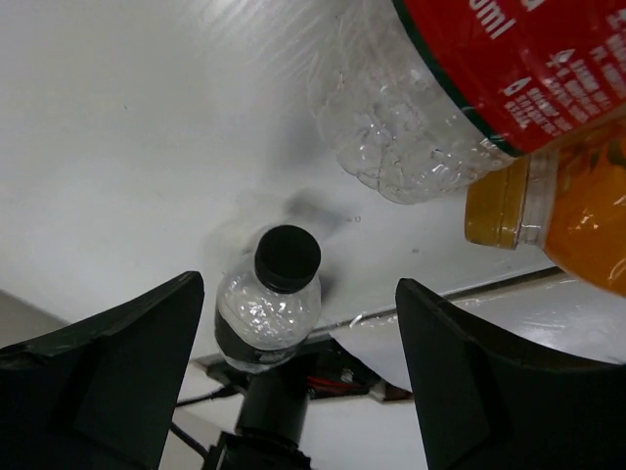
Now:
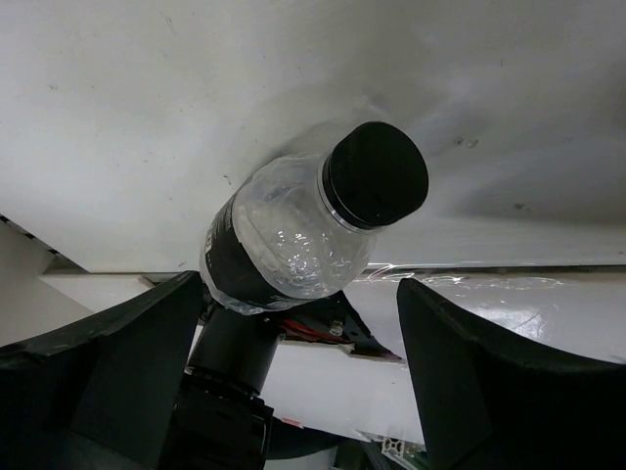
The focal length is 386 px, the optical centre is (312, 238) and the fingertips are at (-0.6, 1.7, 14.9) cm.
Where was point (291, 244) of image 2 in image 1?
[250, 313]
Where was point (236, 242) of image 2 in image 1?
[222, 320]
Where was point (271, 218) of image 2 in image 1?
[236, 300]
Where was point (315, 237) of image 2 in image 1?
[262, 306]
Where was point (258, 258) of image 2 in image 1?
[236, 327]
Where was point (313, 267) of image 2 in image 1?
[269, 326]
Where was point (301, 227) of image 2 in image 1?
[253, 301]
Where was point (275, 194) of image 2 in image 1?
[236, 283]
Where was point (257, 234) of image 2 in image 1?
[231, 312]
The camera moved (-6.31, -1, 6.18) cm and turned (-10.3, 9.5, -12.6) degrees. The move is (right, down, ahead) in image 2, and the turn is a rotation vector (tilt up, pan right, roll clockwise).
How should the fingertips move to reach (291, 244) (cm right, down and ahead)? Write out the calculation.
Same point in image 1: (250, 313)
Lens distortion: small
Without the rotation = (250, 313) rotated by (10.3, -9.5, 12.6) degrees = (176, 222)
Parallax in x = 176 - 291 = -115 px
Pixels from centre = 176 - 312 = -136 px
Depth = (focal length * move right - pixels from centre * move ahead) / parallax = (386 * (-6.31) - (-136) * 6.18) / (-115) = (-2435.66 - (-840.48)) / (-115) = -1595.18 / (-115) = 13.9 cm
Right of the camera = (x - centre x) * depth / focal length = (291 - 312) * 13.9 / 386 = -0.8 cm
Down from the camera = (y - centre y) * depth / focal length = (244 - 238) * 13.9 / 386 = 0.2 cm
From the fingertips = (right, down, depth) - fingertips = (-0.8, 0.2, 13.9) - (-0.6, 1.7, 14.9) = (-0.2, -1.5, -1.0) cm
Between the fingers? maybe
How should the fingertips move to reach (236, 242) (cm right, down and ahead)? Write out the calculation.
Same point in image 1: (222, 320)
Lens distortion: small
Without the rotation = (222, 320) rotated by (10.3, -9.5, 12.6) degrees = (145, 223)
Parallax in x = 145 - 236 = -91 px
Pixels from centre = 145 - 312 = -167 px
Depth = (focal length * move right - pixels from centre * move ahead) / parallax = (386 * (-6.31) - (-167) * 6.18) / (-91) = (-2435.66 - (-1032.06)) / (-91) = -1403.6 / (-91) = 15.4 cm
Right of the camera = (x - centre x) * depth / focal length = (236 - 312) * 15.4 / 386 = -3.0 cm
Down from the camera = (y - centre y) * depth / focal length = (242 - 238) * 15.4 / 386 = 0.2 cm
From the fingertips = (right, down, depth) - fingertips = (-3.0, 0.2, 15.4) - (-0.6, 1.7, 14.9) = (-2.4, -1.5, 0.5) cm
Between the fingers? no
